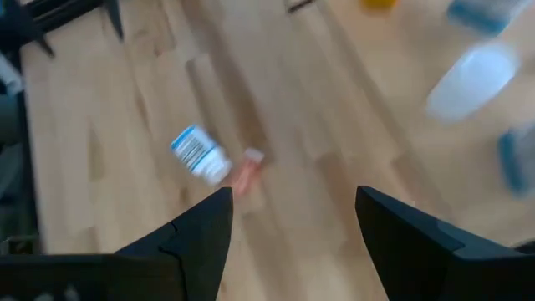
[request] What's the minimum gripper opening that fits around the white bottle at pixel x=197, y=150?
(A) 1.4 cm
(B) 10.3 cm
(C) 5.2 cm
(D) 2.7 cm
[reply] C
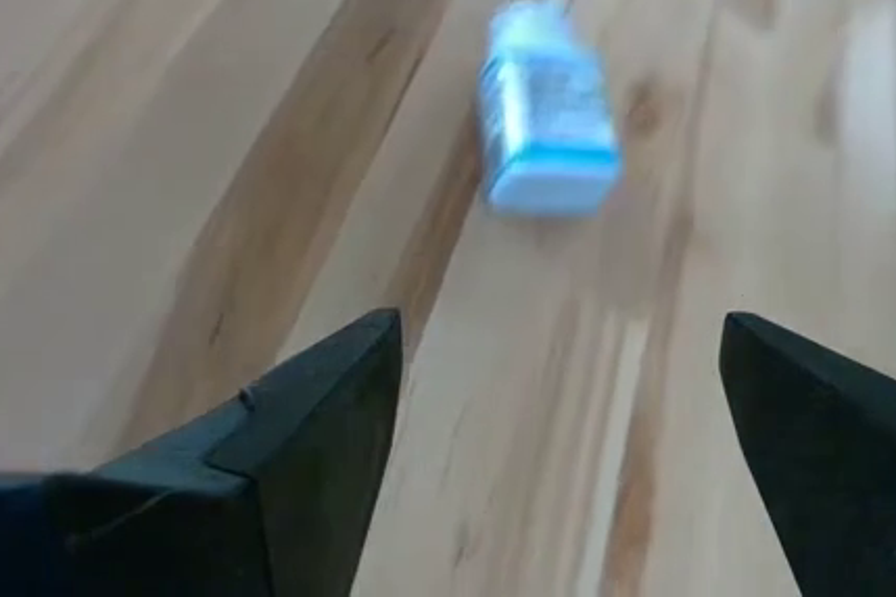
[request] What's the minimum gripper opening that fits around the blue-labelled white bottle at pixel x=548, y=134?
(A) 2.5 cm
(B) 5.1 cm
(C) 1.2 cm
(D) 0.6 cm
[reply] B
